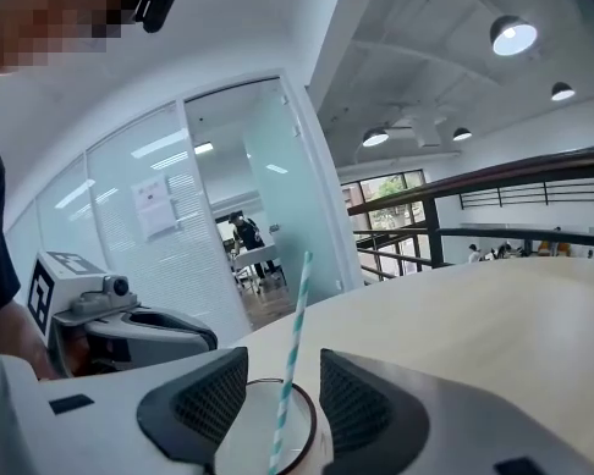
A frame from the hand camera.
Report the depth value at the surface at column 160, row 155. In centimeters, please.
Its depth is about 125.8 centimeters.
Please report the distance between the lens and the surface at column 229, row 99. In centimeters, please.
145.5 centimeters or so.
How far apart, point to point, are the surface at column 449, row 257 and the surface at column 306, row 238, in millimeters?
roughly 6311 millimeters
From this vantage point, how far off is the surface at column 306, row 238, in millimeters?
Roughly 1796 millimeters from the viewpoint.
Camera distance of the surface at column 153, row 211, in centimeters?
The camera is 126.4 centimeters from the surface at column 153, row 211.
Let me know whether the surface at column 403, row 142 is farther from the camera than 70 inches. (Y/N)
Y
